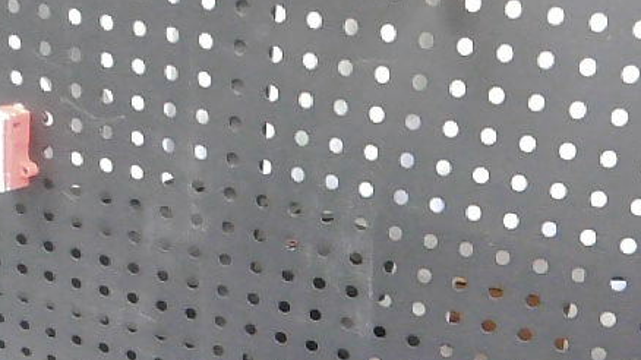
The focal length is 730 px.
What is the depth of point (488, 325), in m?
0.324
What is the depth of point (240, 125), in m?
0.325
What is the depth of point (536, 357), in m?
0.318
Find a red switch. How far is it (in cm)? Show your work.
Pixel: (5, 148)
Edge pixels: (9, 104), (9, 190)
Apparent size = 190 - 104 = 86 px
True size ≈ 4.0 cm
Depth = focal length · true size / apparent size = 730 · 4.0 / 86 = 34.0 cm
